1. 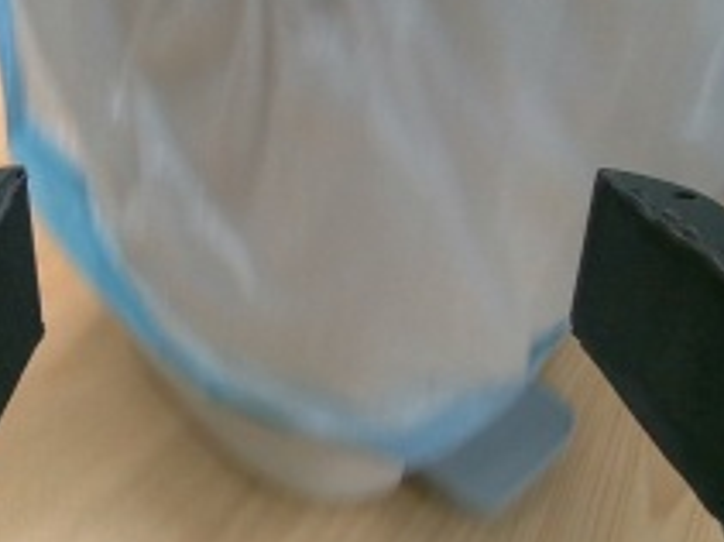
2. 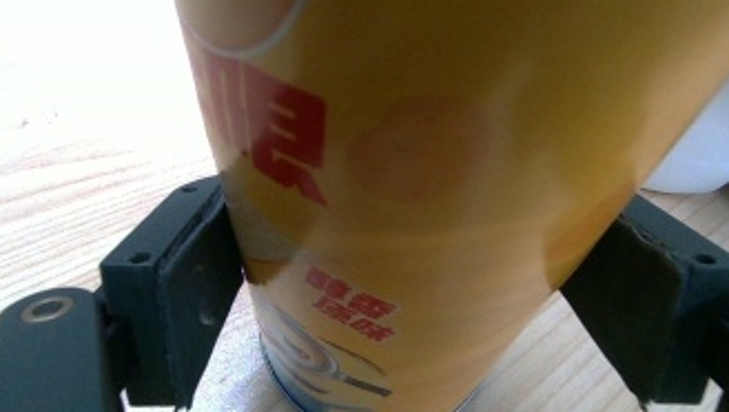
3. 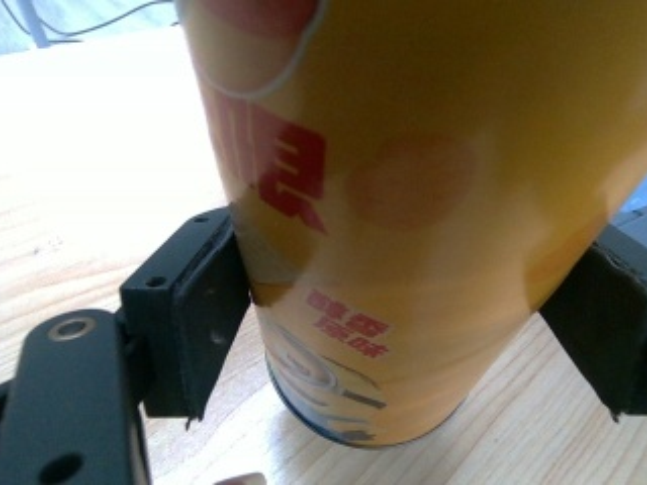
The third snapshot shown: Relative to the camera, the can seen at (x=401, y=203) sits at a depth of 5.0 centimetres.
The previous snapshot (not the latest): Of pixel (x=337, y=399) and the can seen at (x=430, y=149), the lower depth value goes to the can seen at (x=430, y=149).
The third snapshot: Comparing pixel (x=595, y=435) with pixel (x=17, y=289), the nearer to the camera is pixel (x=595, y=435).
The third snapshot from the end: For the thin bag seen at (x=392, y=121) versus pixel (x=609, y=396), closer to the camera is the thin bag seen at (x=392, y=121).
